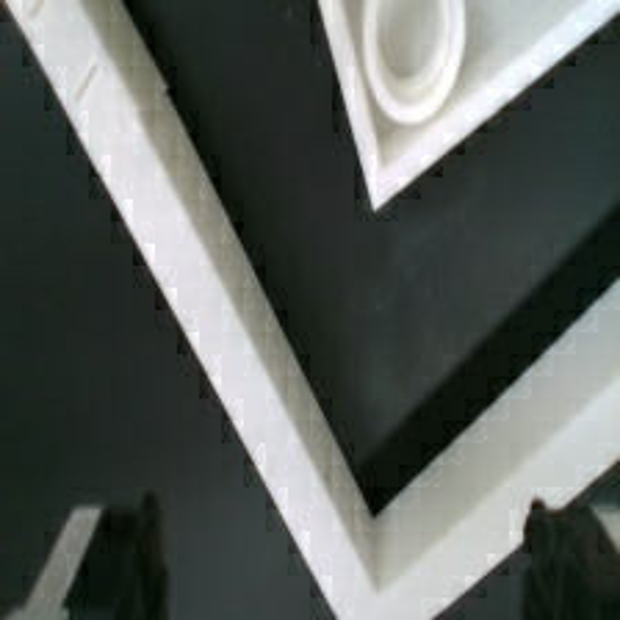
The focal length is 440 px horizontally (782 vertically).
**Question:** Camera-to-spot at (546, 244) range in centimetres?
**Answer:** 18.5 cm

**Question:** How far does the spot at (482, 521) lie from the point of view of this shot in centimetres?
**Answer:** 18.6 cm

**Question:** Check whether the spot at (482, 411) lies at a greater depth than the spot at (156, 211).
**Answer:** yes

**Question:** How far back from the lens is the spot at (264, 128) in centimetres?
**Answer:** 18.1 cm

